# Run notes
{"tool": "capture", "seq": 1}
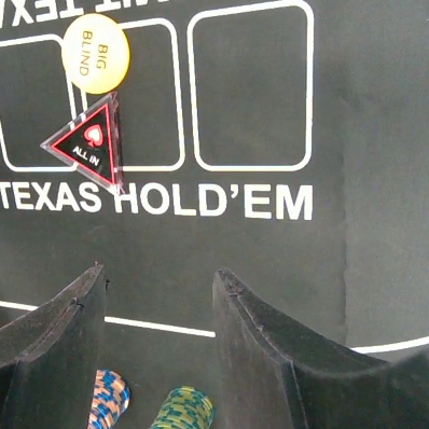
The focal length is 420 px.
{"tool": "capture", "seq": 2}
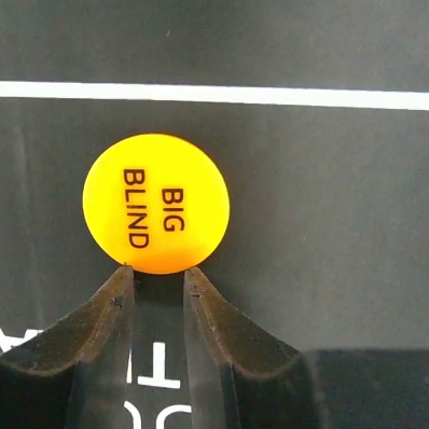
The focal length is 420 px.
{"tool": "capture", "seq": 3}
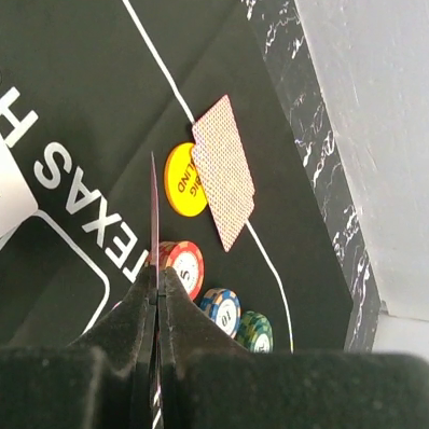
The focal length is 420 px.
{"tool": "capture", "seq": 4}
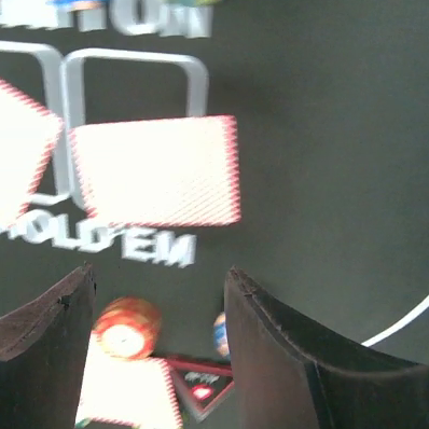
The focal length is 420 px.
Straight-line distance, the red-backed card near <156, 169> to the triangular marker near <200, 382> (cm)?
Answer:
16.5 centimetres
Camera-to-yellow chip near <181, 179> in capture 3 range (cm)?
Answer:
27.7 centimetres
